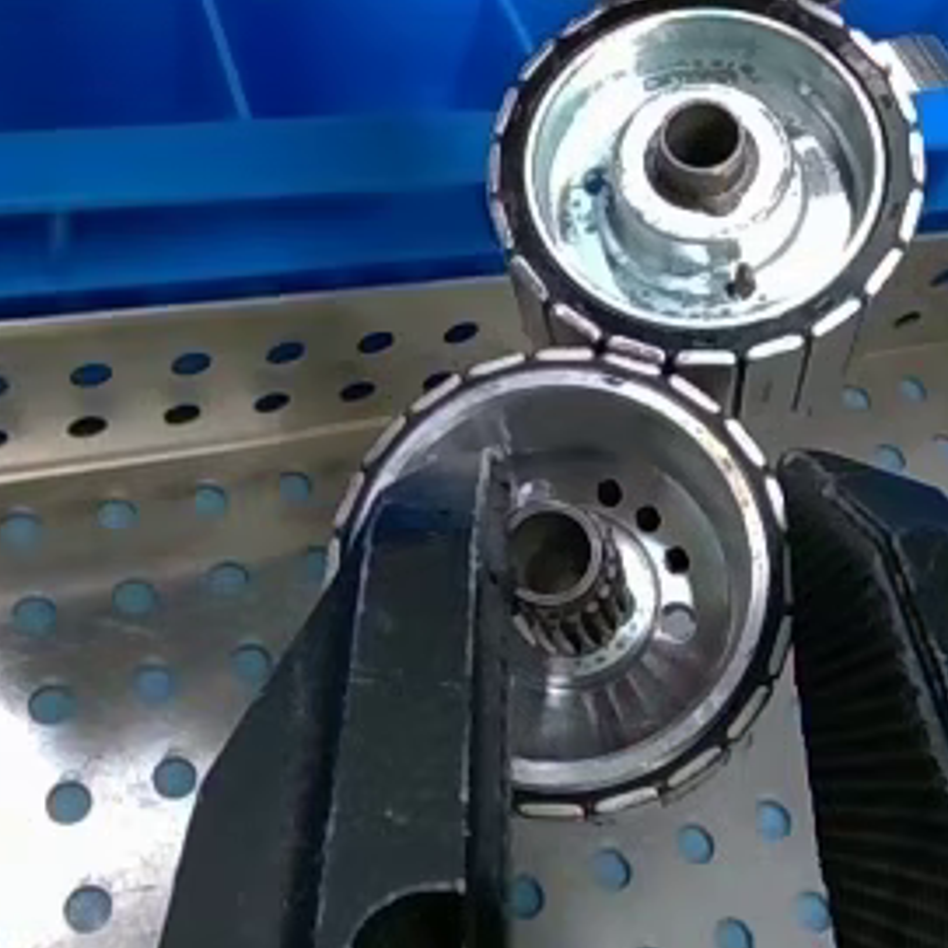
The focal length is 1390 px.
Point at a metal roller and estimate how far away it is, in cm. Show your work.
Pixel: (708, 148)
Opposite edges: (502, 110), (899, 254)
Apparent size = √((899 − 502)² + (254 − 110)²) = 422 px
Physical size ≈ 3.5 cm
Distance from the camera = focal length × physical size ÷ apparent size = 1390 × 3.5 ÷ 422 = 11.5 cm
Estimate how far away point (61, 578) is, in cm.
20.6
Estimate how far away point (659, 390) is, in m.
0.101
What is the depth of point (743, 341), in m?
0.105
